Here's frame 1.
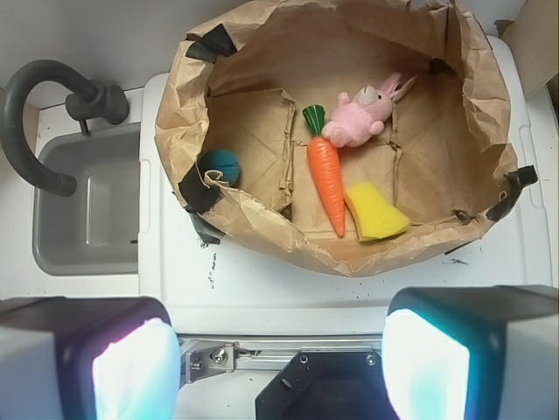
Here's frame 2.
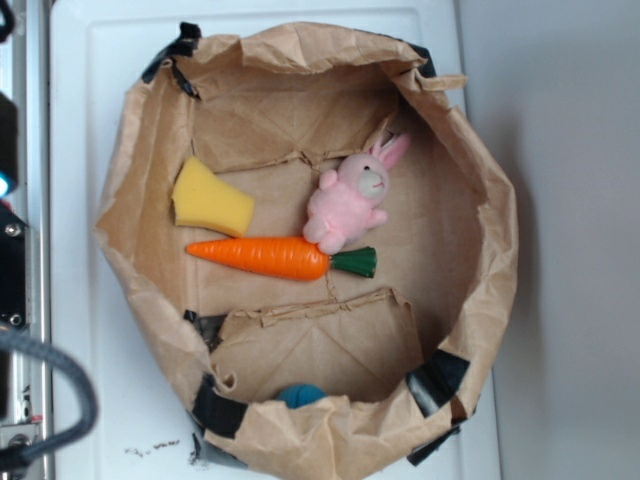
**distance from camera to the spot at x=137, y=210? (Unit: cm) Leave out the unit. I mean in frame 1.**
33.4

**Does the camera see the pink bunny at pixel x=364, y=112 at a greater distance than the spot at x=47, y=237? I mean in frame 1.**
no

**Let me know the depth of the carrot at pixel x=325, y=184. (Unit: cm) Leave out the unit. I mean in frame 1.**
27.1

